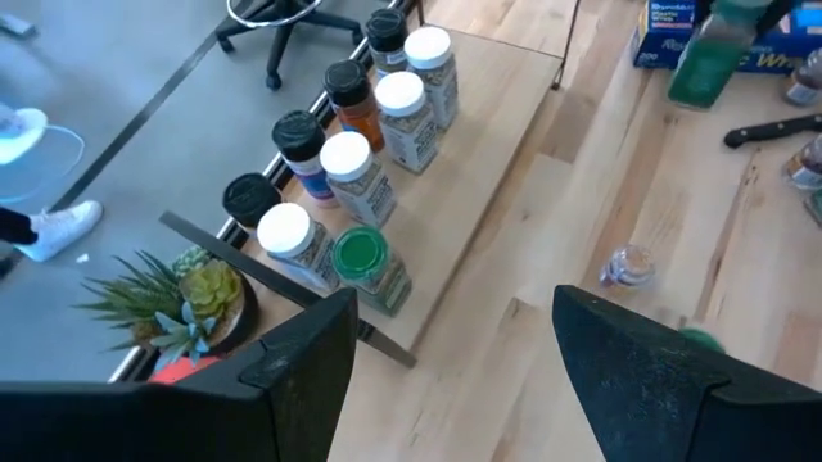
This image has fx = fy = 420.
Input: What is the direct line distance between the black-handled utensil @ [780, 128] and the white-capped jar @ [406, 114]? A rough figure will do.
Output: around 17 in
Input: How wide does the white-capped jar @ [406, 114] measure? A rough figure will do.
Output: around 2 in
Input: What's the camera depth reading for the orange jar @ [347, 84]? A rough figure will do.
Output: around 16 in
